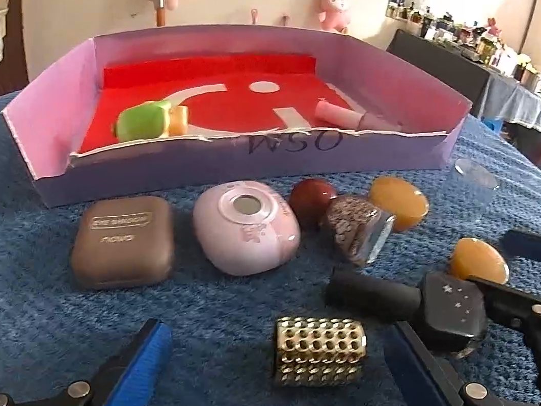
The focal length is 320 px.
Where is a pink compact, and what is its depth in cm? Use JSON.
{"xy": [246, 234], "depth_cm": 13.1}
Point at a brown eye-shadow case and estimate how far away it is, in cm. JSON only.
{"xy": [122, 242], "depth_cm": 12.4}
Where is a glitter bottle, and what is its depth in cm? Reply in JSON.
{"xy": [355, 226], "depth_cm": 14.3}
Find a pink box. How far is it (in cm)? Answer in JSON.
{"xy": [228, 160], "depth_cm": 17.0}
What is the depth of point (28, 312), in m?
0.11
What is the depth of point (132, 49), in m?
0.27
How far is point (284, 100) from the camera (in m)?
0.30
